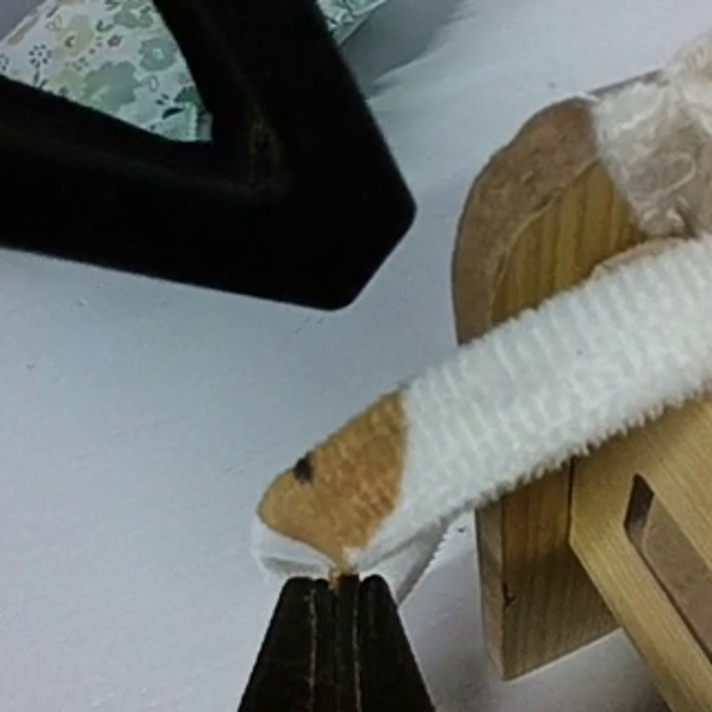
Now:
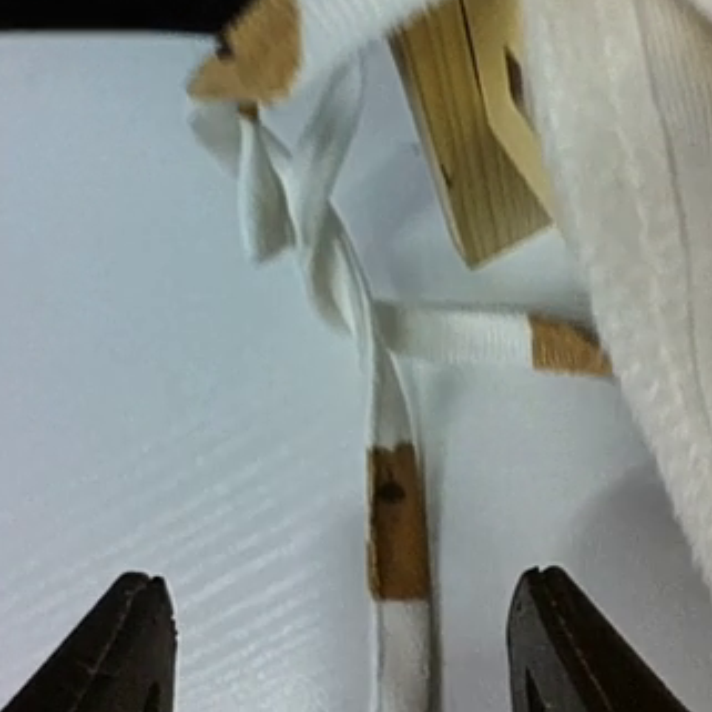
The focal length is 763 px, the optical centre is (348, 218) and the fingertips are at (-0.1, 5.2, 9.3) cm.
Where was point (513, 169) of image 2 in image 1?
[590, 591]
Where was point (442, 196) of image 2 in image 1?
[493, 611]
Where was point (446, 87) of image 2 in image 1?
[534, 504]
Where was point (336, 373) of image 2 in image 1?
out of view
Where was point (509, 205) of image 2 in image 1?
[565, 620]
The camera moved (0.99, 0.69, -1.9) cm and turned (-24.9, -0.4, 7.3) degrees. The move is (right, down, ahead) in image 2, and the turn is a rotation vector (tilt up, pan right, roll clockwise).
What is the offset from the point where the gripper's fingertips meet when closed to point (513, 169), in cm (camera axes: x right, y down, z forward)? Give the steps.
Match in image 1: (590, 591)
Lens distortion: too large to triangulate
Depth by eye ≈ 13.5 cm
Right of the camera = (x - centre x) * depth / focal length = (513 - 348) * 13.5 / 763 = 2.9 cm
Down from the camera = (y - centre y) * depth / focal length = (169 - 218) * 13.5 / 763 = -0.9 cm
Offset = (right, down, depth) - fingertips = (2.9, -0.9, 13.5) - (-0.1, 5.2, 9.3) = (3.0, -6.1, 4.2) cm
Would the fingertips close on that exact spot? no
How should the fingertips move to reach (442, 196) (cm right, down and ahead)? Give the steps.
Match in image 1: (493, 611)
Lens distortion: too large to triangulate
Depth by eye ≈ 14.0 cm
Right of the camera = (x - centre x) * depth / focal length = (442 - 348) * 14.0 / 763 = 1.7 cm
Down from the camera = (y - centre y) * depth / focal length = (196 - 218) * 14.0 / 763 = -0.4 cm
Offset = (right, down, depth) - fingertips = (1.7, -0.4, 14.0) - (-0.1, 5.2, 9.3) = (1.8, -5.6, 4.7) cm
Would the fingertips close on that exact spot? no
